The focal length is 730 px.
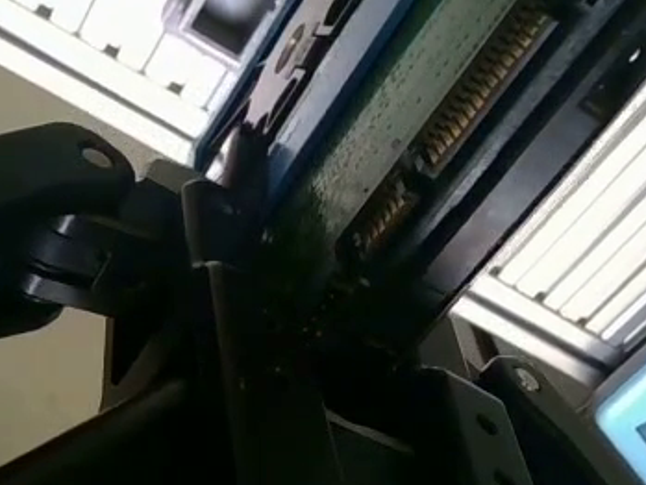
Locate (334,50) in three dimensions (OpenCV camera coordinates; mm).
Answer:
(2, -34, 131)

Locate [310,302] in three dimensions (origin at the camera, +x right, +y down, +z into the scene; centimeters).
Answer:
(-0.2, 0.9, 10.6)

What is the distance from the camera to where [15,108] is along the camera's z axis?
407mm

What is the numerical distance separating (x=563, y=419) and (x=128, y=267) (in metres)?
0.067

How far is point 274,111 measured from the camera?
15.1cm

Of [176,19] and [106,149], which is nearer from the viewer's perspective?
[106,149]

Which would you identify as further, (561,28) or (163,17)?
(163,17)

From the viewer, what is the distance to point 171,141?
0.421 metres

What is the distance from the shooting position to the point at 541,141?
0.308 feet

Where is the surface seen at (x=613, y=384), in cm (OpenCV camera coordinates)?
(19.8, 9.7, 51.5)

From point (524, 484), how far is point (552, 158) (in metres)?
0.040

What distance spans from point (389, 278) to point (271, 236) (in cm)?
2.8

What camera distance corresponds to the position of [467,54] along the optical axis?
0.096 metres

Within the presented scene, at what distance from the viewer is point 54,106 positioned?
0.411 metres

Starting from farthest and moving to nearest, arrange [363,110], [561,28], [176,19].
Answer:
1. [176,19]
2. [363,110]
3. [561,28]

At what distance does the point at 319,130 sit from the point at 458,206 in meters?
0.033

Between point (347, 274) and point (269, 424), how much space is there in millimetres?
34

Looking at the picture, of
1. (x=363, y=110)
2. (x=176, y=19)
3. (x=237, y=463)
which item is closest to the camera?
(x=237, y=463)

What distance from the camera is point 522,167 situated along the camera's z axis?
9.6cm

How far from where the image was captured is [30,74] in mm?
393

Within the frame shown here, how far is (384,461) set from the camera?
9.1 centimetres

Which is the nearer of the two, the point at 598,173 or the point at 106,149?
the point at 106,149

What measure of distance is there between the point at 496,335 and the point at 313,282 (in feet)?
1.432
